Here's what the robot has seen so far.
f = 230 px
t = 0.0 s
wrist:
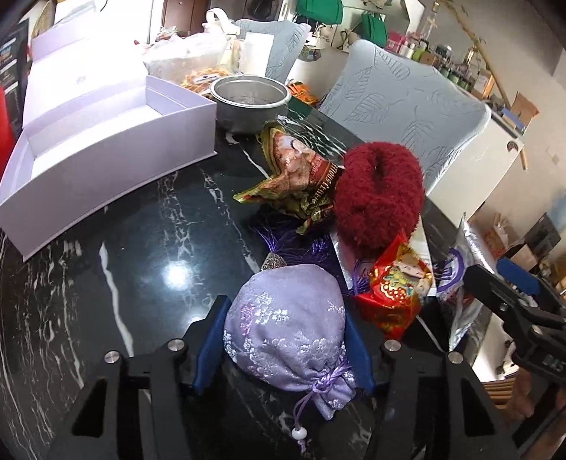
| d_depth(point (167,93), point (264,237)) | 2.6 in. |
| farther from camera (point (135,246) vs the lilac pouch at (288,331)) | Point (135,246). |
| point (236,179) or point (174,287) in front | Point (174,287). |
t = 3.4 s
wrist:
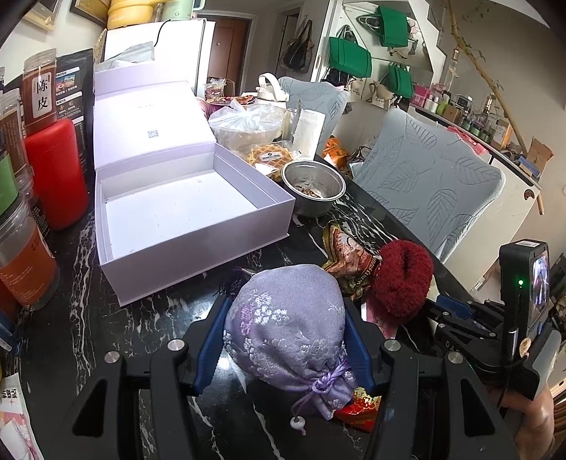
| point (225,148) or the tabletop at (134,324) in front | The tabletop at (134,324). |
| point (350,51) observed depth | 56.6 in. |
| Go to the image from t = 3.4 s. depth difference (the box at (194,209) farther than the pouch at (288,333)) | 8.6 in. |
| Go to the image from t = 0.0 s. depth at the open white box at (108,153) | 5.1 in. |
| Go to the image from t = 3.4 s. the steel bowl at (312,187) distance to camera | 15.1 in. |
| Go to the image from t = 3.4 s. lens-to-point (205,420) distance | 4.7 in. |
